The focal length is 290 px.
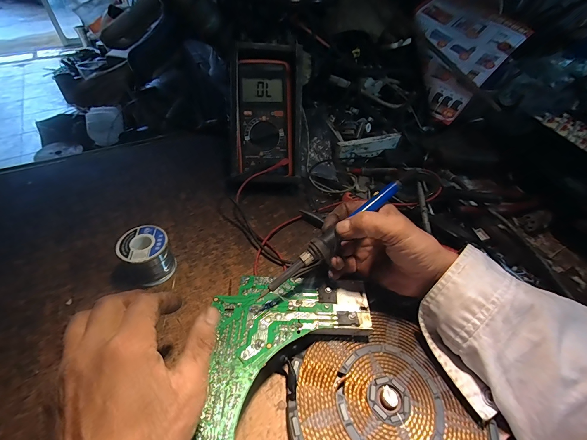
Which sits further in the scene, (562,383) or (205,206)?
(205,206)

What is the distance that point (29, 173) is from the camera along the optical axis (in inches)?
18.49

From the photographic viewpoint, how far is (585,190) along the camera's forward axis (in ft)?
1.23

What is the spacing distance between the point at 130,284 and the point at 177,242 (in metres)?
0.08

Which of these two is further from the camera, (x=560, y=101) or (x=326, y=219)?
(x=560, y=101)

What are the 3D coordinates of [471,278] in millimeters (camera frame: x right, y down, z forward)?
(165, 55, 270)

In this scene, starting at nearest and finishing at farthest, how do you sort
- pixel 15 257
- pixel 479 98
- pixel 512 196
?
pixel 15 257
pixel 512 196
pixel 479 98

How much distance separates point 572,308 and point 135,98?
2.07m

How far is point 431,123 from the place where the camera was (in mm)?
624

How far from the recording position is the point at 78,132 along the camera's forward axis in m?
1.78

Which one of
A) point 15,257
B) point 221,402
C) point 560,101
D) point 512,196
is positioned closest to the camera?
point 221,402

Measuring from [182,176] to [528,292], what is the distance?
48.0 cm

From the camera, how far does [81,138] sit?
179.3cm

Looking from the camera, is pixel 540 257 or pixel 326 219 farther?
pixel 540 257

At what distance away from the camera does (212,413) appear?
22.8 centimetres

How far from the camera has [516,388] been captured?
0.26m

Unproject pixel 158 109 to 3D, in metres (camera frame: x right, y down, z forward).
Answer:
(-0.813, -0.670, 1.747)

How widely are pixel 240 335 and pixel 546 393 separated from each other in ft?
0.89

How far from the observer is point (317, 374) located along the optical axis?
0.916 feet

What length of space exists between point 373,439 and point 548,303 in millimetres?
200

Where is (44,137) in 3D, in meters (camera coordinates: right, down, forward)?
(-1.508, -0.502, 1.753)

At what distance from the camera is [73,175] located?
46.2 centimetres

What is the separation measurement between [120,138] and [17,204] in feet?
5.15
